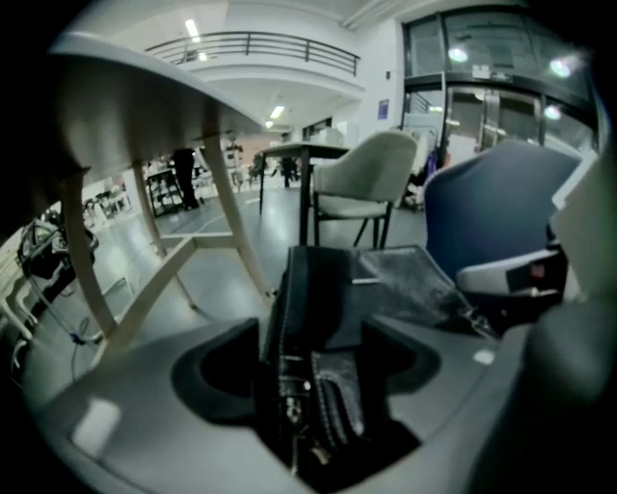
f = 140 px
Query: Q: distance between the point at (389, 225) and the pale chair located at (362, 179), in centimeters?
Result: 150.4 cm
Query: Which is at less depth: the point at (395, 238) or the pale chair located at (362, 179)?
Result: The pale chair located at (362, 179)
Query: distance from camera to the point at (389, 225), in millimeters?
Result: 1723 mm
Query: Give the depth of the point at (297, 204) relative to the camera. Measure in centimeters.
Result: 220.4 cm
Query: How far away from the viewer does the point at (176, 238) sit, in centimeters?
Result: 41.9 cm
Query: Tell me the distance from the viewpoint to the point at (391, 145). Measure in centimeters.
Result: 38.0 cm
